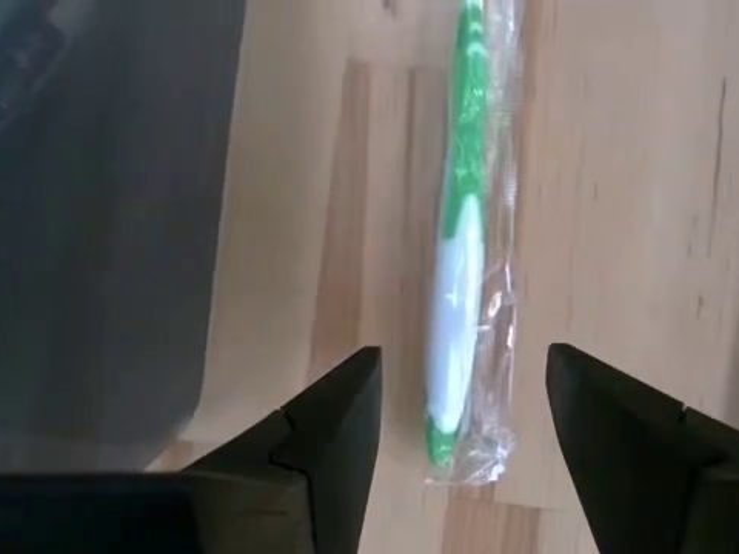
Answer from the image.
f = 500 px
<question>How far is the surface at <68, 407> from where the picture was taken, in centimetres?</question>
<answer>Roughly 15.4 centimetres from the viewpoint.</answer>
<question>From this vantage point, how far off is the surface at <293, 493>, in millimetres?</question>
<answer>I'd say 54 millimetres.</answer>
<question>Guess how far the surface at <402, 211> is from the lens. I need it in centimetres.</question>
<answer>Depth: 14.0 centimetres.</answer>
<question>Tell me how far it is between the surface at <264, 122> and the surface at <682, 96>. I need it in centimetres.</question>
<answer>About 11.6 centimetres.</answer>
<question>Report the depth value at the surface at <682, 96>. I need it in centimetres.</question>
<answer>Somewhere near 12.7 centimetres.</answer>
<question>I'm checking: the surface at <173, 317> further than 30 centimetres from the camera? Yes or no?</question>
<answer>no</answer>
